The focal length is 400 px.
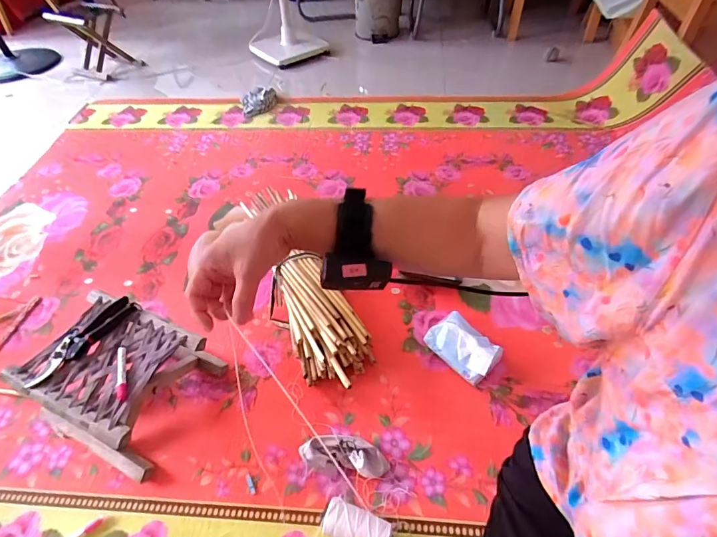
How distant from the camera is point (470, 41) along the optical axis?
2025 mm

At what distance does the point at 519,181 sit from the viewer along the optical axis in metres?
1.25

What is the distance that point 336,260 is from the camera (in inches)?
15.77

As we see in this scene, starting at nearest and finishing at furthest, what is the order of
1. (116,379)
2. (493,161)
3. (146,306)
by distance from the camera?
(116,379) < (146,306) < (493,161)

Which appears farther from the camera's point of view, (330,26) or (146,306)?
(330,26)

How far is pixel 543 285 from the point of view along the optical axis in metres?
0.33

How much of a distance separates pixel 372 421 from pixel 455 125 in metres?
1.16

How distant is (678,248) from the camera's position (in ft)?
0.72

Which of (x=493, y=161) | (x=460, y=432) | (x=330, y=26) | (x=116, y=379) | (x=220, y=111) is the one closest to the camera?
(x=116, y=379)

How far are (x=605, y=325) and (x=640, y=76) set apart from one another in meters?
1.50

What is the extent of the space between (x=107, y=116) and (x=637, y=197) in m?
2.02

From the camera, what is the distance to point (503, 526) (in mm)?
385

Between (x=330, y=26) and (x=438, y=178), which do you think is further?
(x=330, y=26)

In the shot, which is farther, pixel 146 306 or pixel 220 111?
pixel 220 111

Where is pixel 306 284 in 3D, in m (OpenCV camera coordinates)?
(-0.115, 0.035, 0.865)

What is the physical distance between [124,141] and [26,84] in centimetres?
75.0

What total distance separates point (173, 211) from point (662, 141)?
1.26m

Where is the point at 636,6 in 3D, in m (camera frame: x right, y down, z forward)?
(1.125, -1.064, 1.637)

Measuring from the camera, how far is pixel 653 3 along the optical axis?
4.853 ft

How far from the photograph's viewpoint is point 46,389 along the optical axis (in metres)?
0.67

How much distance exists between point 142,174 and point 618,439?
1.50m

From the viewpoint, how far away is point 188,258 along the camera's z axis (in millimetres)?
1101

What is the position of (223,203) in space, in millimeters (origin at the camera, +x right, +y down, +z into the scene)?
(-435, -211, 1260)
